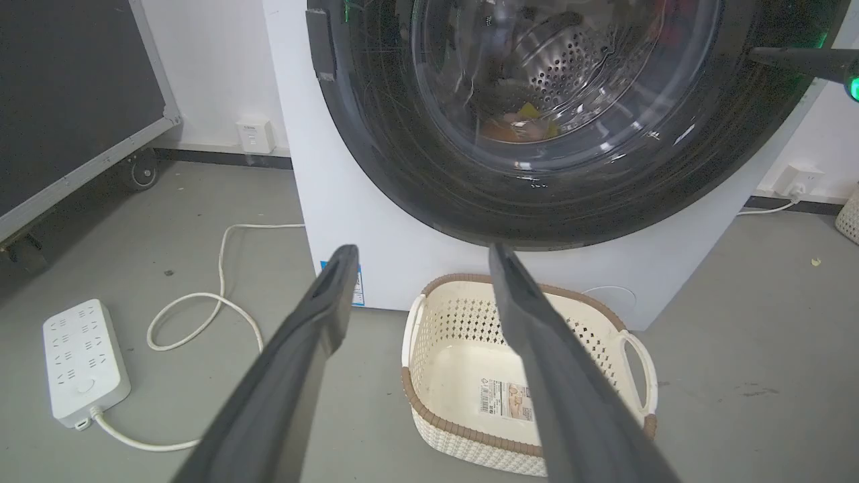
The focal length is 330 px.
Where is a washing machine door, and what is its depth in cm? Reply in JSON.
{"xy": [402, 182], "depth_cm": 40.4}
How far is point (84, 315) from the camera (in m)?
0.580
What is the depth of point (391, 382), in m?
0.543
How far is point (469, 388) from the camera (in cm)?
53.5
